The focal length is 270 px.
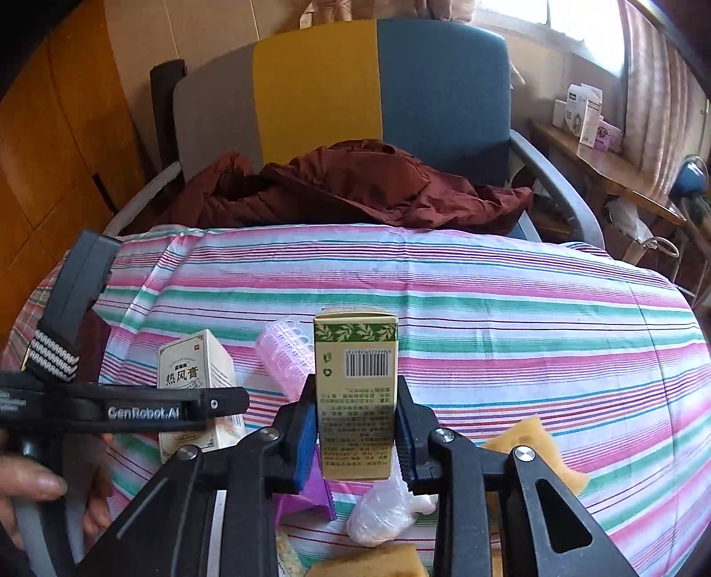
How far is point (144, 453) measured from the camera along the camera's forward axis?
17.1 centimetres

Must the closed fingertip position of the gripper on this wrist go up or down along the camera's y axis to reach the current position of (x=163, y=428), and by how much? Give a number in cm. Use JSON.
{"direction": "down", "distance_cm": 2.0}

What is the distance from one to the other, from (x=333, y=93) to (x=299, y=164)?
39.9 centimetres

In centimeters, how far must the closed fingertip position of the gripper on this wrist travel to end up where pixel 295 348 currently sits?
8.2

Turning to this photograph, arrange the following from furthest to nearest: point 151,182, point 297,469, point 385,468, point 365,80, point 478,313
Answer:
1. point 151,182
2. point 365,80
3. point 478,313
4. point 385,468
5. point 297,469

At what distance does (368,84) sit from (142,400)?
0.81 metres

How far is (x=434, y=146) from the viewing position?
64.2cm

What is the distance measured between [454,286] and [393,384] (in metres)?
0.19

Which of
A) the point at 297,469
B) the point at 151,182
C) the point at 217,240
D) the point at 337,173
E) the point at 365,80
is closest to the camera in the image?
the point at 297,469

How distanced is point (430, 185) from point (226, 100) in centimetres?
73.9

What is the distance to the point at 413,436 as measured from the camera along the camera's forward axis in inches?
3.13

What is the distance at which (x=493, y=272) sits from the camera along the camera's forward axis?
0.869 feet

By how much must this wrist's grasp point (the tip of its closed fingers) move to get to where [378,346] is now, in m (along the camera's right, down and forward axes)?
(0.008, -0.024, -0.033)

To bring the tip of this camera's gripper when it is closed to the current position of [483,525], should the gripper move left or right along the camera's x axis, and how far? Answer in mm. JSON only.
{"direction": "right", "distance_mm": 27}

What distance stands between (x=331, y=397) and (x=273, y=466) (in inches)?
1.44

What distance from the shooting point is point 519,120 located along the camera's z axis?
710 mm

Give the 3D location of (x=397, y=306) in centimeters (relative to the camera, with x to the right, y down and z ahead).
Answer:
(4.0, -0.5, 25.0)

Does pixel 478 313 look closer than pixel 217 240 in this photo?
Yes

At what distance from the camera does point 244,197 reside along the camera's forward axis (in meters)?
0.45

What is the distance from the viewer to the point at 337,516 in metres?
0.15

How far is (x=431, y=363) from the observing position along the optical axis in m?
0.21

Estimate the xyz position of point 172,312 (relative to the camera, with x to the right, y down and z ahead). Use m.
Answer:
(-0.211, 0.001, 0.269)

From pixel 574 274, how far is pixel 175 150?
4.192 feet

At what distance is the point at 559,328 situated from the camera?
21.6cm

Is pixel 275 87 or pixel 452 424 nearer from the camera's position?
pixel 452 424

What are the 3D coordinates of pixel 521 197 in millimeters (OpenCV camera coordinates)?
(293, -198, 381)

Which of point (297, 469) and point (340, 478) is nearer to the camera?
point (297, 469)
